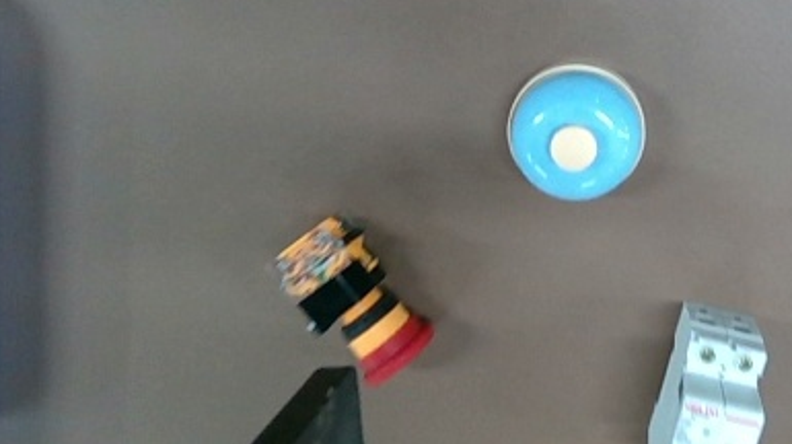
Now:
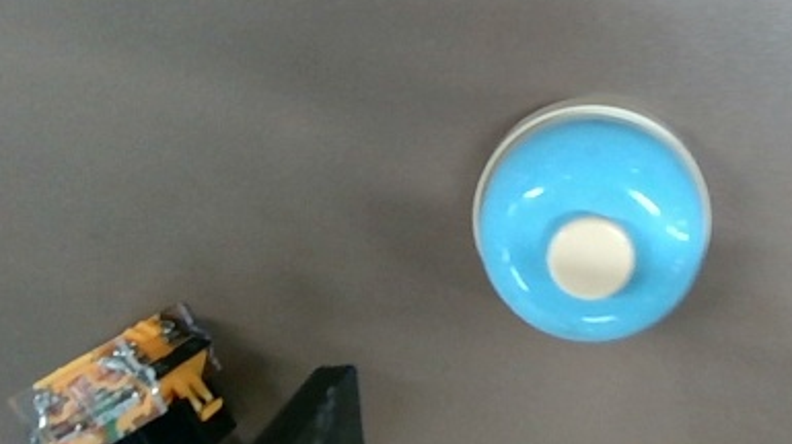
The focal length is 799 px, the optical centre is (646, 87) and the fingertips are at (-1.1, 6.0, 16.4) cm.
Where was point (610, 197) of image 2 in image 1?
[581, 114]
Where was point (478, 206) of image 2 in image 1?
[509, 130]
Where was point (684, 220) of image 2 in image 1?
[627, 126]
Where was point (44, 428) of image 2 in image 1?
[286, 280]
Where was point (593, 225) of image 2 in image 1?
[573, 130]
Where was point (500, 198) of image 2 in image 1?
[521, 124]
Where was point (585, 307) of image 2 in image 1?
[576, 178]
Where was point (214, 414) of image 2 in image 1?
[374, 267]
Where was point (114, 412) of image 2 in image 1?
[322, 267]
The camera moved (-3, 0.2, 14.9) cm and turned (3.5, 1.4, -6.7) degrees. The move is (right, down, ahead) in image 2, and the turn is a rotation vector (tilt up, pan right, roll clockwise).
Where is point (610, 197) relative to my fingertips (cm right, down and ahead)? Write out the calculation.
Same point in image 1: (581, 114)
Lens distortion: small
With the camera's turn undone = (581, 114) rotated by (-3.5, -1.4, 6.7) degrees = (555, 154)
Shift in x = 555 - 610 = -55 px
Pixels from centre = 555 - 646 = -91 px
Depth = (focal length · move right - pixels from centre · move ahead) / shift = (799 · (-3) - (-91) · 14.9) / (-55) = (-2397 - (-1355.9)) / (-55) = -1041.1 / (-55) = 18.9 cm
Right of the camera = (x - centre x) · depth / focal length = (610 - 646) · 18.9 / 799 = -0.9 cm
Down from the camera = (y - centre y) · depth / focal length = (197 - 87) · 18.9 / 799 = 2.6 cm
From the fingertips = (right, down, depth) - fingertips = (-0.9, 2.6, 18.9) - (-1.1, 6.0, 16.4) = (0.2, -3.4, 2.5) cm
Between the fingers? no
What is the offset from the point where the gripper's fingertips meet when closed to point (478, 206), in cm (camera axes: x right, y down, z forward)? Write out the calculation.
Same point in image 1: (509, 130)
Lens distortion: small
With the camera's turn undone = (509, 130) rotated by (-3.5, -1.4, 6.7) degrees = (481, 162)
Shift in y = 162 - 206 = -44 px
Pixels from centre = 162 - 87 = 75 px
Depth = (focal length · move down - pixels from centre · move ahead) / shift = (799 · 0.2 - 75 · 14.9) / (-44) = (159.8 - 1117.5) / (-44) = -957.7 / (-44) = 21.8 cm
Right of the camera = (x - centre x) · depth / focal length = (478 - 646) · 21.8 / 799 = -4.6 cm
Down from the camera = (y - centre y) · depth / focal length = (206 - 87) · 21.8 / 799 = 3.2 cm
From the fingertips = (right, down, depth) - fingertips = (-4.6, 3.2, 21.8) - (-1.1, 6.0, 16.4) = (-3.5, -2.8, 5.4) cm
Between the fingers? no
